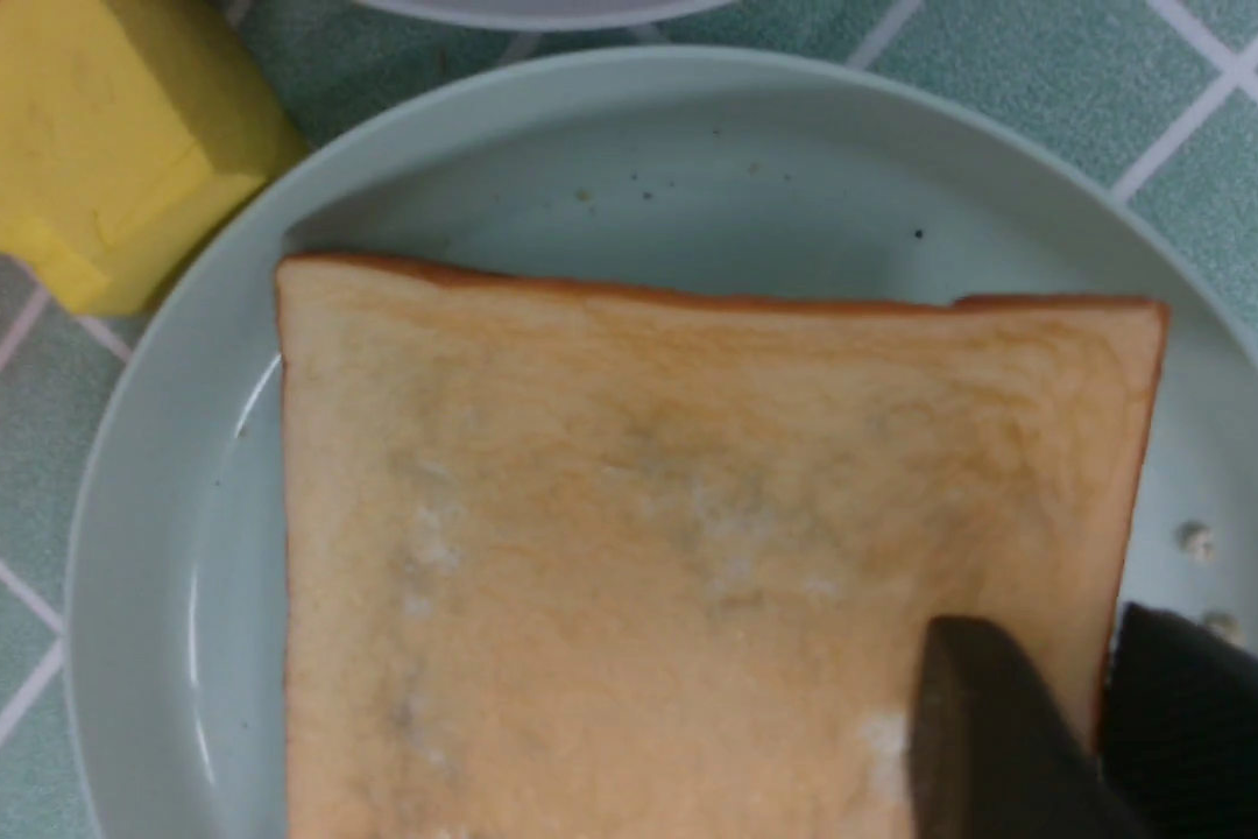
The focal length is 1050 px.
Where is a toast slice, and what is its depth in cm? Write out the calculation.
Pixel: (650, 524)
Edge pixels: (288, 547), (1125, 547)
Size in the image = 1125 - 288 = 837 px
Actual size ≈ 9.6 cm
Distance = focal length · actual size / size in the image = 1050 · 9.6 / 837 = 12.0 cm
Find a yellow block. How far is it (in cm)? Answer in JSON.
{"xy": [92, 152], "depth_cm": 13.5}
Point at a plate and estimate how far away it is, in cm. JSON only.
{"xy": [150, 489], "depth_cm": 16.9}
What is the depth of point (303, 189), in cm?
14.4
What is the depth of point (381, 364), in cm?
12.3
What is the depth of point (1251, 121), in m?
0.144
